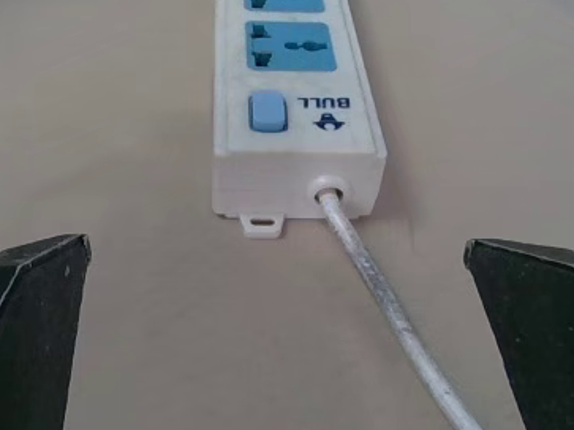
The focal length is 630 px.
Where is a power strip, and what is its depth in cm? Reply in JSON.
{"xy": [294, 116], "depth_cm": 20.8}
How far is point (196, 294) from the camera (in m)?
0.211
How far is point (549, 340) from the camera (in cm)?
8.1
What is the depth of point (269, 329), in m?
0.202
